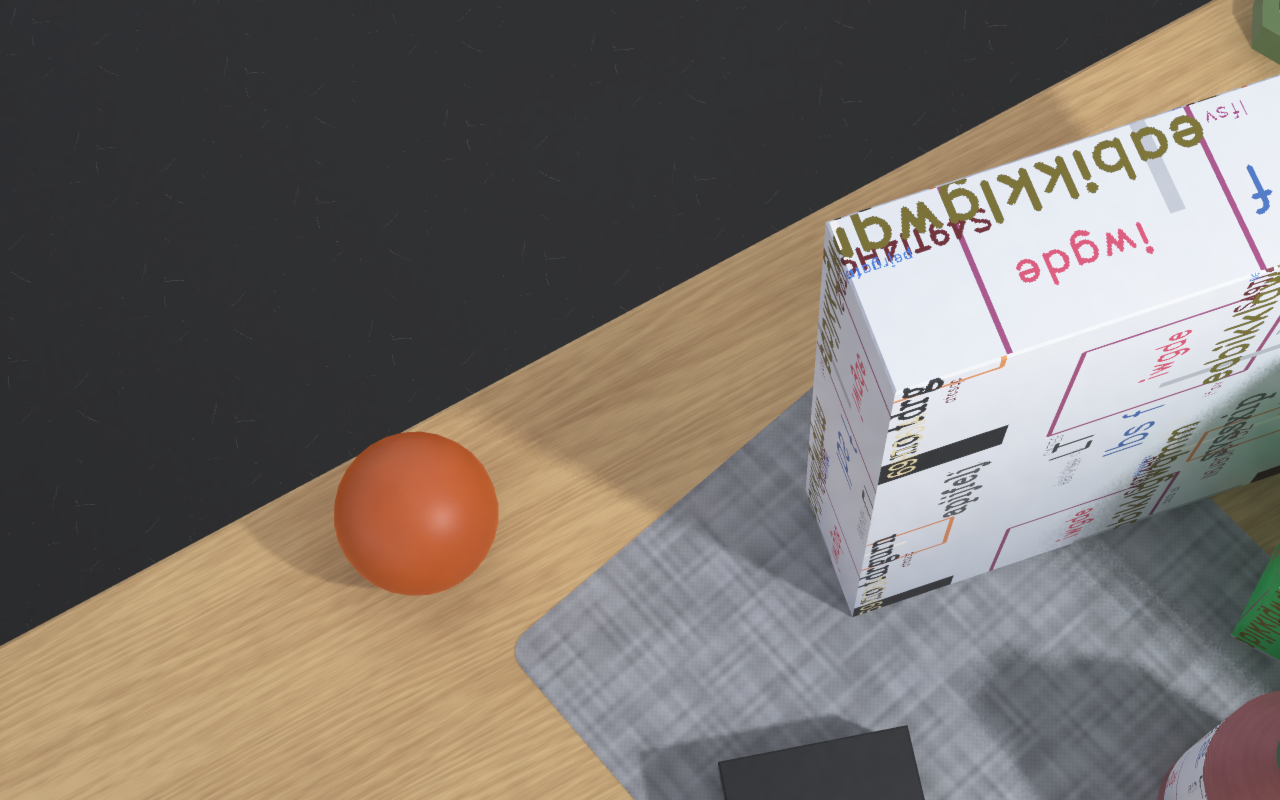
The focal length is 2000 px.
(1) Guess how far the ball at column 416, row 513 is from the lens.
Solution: 78.0 centimeters
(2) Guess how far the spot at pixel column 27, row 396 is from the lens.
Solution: 173.3 centimeters
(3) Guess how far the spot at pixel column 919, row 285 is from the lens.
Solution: 57.6 centimeters
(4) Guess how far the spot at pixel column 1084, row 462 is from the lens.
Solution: 70.8 centimeters
